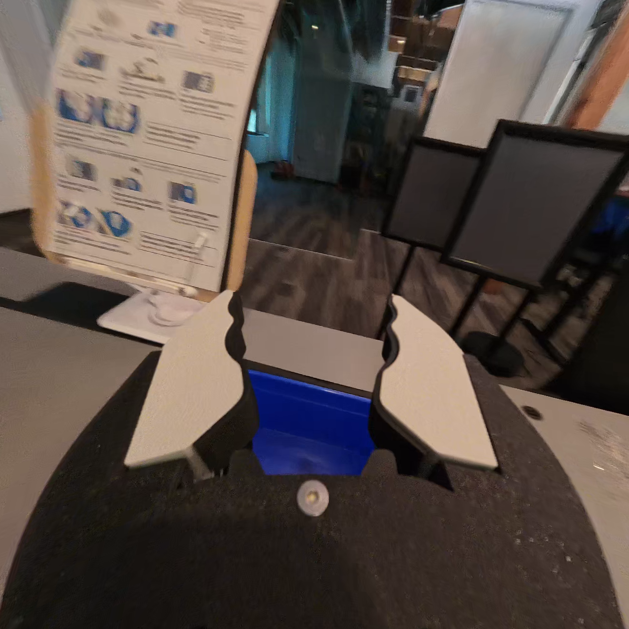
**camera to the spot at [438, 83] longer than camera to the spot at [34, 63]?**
Yes

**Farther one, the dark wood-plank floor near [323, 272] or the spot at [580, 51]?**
spot at [580, 51]

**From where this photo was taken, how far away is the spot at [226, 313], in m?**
0.11

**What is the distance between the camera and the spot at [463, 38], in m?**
2.68

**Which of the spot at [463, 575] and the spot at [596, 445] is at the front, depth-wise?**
spot at [463, 575]

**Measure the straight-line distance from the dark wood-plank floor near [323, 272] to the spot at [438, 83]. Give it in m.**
2.51

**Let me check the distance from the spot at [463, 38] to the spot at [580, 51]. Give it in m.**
1.45

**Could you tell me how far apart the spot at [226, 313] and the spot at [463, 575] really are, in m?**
0.10

